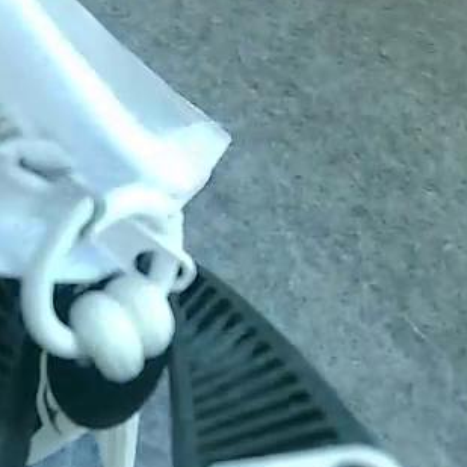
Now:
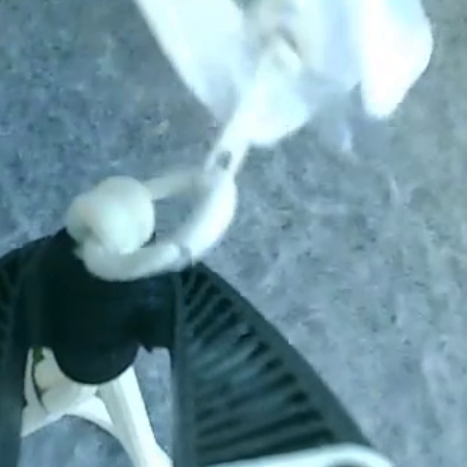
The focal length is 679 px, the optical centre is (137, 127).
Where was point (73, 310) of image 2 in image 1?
moved
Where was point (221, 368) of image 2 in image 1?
on the gripper
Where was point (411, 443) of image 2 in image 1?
out of view
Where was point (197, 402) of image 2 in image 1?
on the gripper
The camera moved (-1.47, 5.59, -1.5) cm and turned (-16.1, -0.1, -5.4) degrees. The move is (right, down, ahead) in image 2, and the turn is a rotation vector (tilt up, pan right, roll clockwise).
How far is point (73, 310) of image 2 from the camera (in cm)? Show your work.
Same point in image 1: it moved, so can't triangulate
Depth by eye ≈ 11.0 cm
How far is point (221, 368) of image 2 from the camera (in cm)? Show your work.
Same point in image 1: it moves with the camera, so can't triangulate
Depth by eye ≈ 9.2 cm
